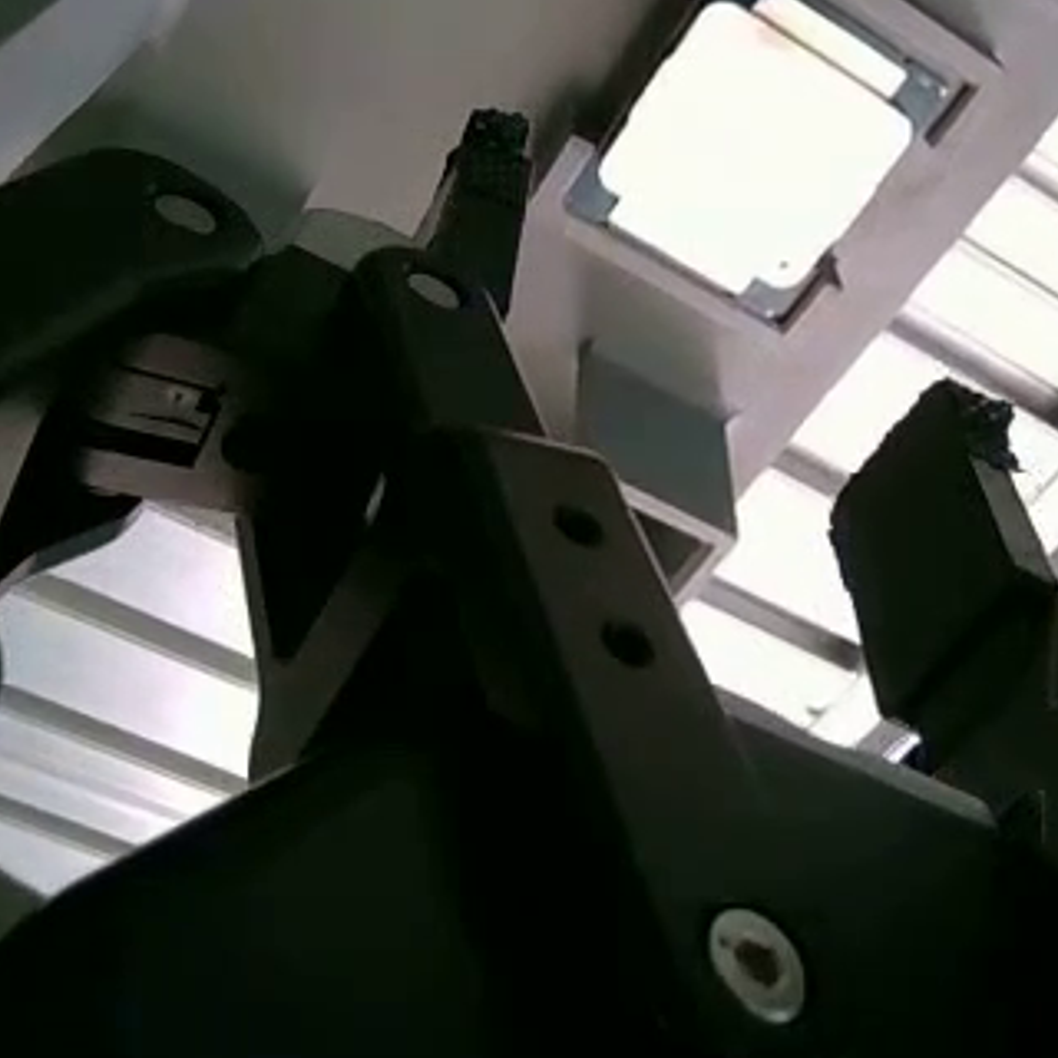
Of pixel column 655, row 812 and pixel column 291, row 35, pixel column 291, row 35 is lower.
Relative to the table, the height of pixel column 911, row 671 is fourteen centimetres.
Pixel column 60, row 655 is zero centimetres above the table.
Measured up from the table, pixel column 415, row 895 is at nineteen centimetres.
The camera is twenty-three centimetres above the table.
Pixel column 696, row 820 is eighteen centimetres above the table.
